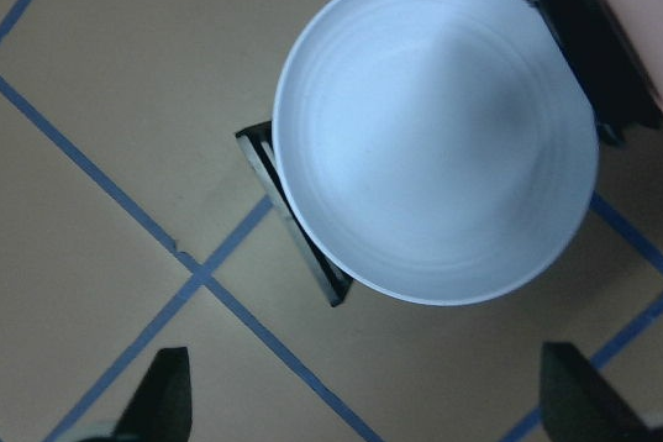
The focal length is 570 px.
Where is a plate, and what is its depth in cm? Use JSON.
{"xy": [435, 145], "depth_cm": 38.1}
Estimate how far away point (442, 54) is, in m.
0.376
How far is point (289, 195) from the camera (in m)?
0.340
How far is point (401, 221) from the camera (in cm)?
37.9
